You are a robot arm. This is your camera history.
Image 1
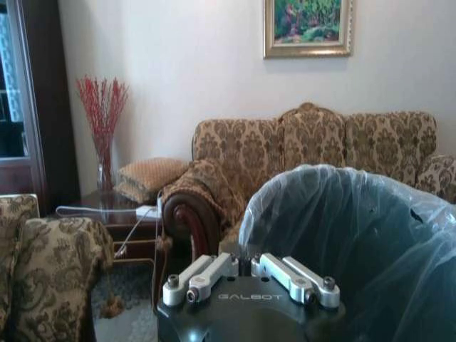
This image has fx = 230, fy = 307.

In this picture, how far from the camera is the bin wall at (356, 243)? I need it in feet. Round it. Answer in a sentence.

It's 1 foot away.

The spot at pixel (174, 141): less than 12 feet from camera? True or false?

True.

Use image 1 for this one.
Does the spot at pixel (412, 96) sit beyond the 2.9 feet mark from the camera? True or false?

True.

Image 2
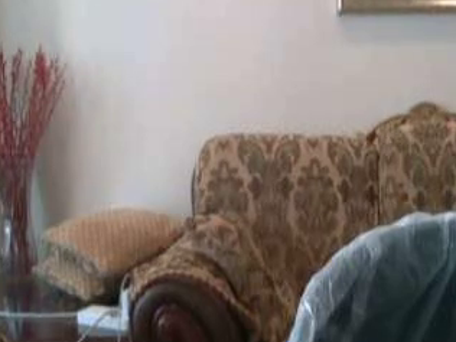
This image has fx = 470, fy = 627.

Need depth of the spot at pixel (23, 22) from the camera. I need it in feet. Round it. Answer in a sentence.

The spot at pixel (23, 22) sits about 8 feet away.

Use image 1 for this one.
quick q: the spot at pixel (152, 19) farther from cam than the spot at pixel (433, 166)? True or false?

True.

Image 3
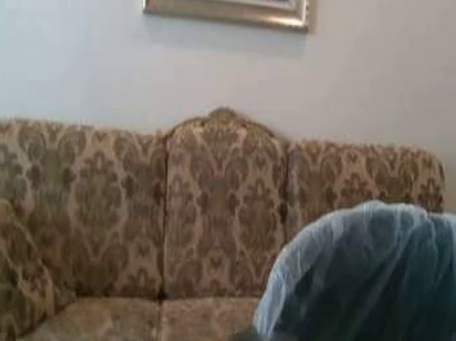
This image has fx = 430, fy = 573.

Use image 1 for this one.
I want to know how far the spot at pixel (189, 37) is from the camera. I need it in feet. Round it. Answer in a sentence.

I'd estimate 7 feet.

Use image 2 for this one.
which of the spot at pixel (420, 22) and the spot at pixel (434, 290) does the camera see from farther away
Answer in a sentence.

It's the spot at pixel (420, 22).

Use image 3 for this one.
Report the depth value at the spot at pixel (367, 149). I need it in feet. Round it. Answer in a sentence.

The depth is 6 feet.

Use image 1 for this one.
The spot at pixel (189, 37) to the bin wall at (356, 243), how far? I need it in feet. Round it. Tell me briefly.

About 7 feet.

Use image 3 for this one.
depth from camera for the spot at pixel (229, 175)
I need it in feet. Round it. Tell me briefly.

Somewhere near 6 feet.

